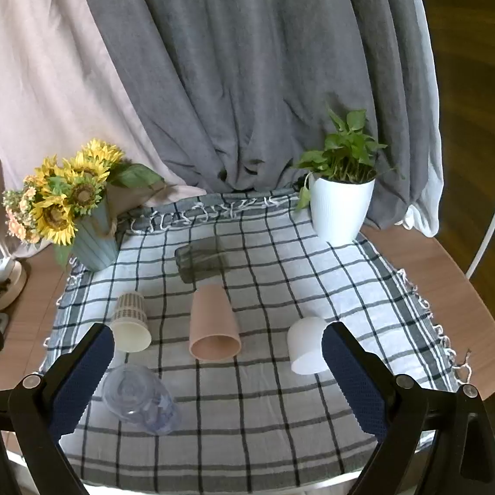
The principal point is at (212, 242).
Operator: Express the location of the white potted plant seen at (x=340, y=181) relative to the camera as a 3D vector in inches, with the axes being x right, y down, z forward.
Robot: (8.8, -4.9, 17.4)
